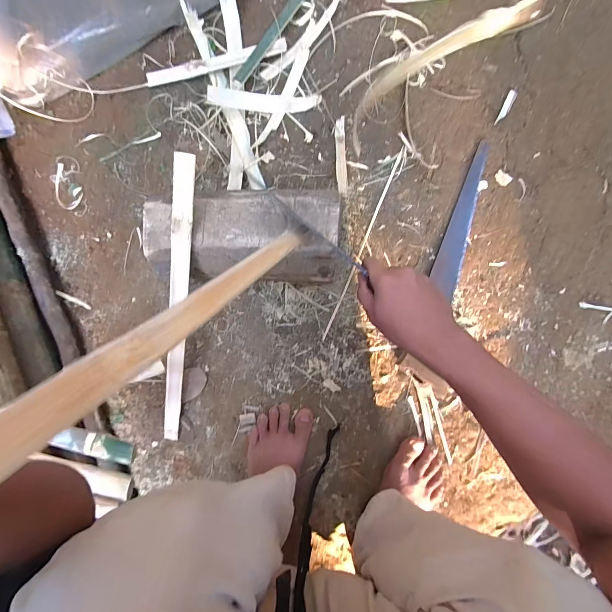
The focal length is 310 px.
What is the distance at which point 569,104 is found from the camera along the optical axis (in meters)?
0.52

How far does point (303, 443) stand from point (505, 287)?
439mm

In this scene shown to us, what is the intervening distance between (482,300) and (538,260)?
0.380ft

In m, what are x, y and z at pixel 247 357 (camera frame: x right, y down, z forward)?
(-0.107, 0.094, 0.573)

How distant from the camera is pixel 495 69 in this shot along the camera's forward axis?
0.53 meters

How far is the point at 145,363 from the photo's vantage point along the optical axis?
0.17 m

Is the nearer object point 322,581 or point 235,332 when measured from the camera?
point 322,581

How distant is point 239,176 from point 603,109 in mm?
620

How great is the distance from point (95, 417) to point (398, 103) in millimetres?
770

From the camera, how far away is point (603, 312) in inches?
20.88

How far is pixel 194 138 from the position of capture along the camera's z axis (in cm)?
56.9

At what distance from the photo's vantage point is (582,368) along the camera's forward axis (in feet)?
1.76

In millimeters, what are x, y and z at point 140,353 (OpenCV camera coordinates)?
(-88, 25, 166)

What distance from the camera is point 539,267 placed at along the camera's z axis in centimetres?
53.7

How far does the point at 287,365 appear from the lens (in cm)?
56.1

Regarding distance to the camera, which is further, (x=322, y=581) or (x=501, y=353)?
(x=501, y=353)

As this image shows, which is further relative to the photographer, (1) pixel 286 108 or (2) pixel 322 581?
(1) pixel 286 108

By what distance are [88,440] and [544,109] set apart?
2.814 ft

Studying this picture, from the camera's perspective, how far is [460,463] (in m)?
0.54

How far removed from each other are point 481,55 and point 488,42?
25 millimetres

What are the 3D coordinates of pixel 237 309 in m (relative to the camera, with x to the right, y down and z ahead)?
(-0.125, 0.006, 0.572)
